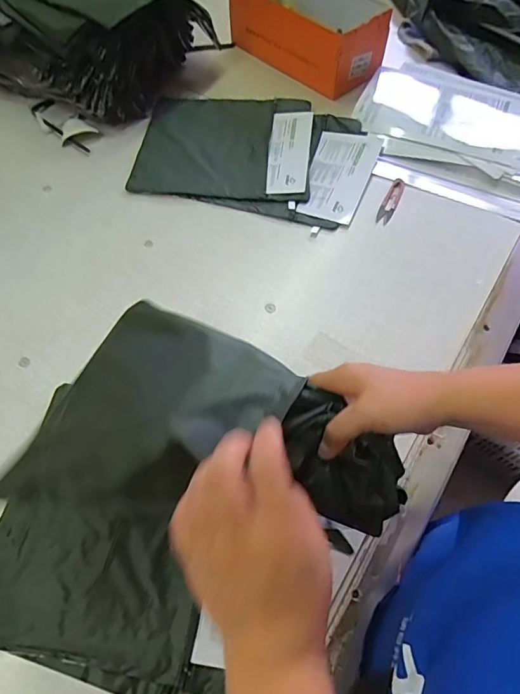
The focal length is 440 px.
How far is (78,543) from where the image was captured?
45.5cm

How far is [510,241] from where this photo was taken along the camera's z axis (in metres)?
0.694

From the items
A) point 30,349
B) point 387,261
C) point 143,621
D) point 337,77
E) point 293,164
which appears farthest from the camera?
point 337,77

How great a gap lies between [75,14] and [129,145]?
198mm

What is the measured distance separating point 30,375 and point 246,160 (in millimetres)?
487

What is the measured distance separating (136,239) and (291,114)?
1.268 ft

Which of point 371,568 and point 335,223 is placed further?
point 335,223

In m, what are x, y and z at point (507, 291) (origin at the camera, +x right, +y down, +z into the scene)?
(0.357, -0.080, 0.638)

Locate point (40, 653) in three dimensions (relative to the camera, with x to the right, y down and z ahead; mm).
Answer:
(-203, 283, 409)

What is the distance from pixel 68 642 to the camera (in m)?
0.412

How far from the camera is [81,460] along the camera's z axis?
335mm

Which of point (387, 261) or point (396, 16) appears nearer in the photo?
point (387, 261)

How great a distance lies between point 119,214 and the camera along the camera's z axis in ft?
2.292

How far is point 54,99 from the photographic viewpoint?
0.814 metres

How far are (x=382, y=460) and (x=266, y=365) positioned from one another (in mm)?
125

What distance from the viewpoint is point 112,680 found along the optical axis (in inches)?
15.69

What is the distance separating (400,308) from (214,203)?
33.8 cm

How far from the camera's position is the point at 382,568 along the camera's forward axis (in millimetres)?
446

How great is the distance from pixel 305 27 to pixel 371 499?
81.5 cm

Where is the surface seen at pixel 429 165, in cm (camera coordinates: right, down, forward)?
(29.4, -31.5, 76.6)

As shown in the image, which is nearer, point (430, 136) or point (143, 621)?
point (143, 621)

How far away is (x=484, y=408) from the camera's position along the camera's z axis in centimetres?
32.5

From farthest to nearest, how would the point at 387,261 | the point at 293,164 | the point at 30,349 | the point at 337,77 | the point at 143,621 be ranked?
1. the point at 337,77
2. the point at 293,164
3. the point at 387,261
4. the point at 30,349
5. the point at 143,621
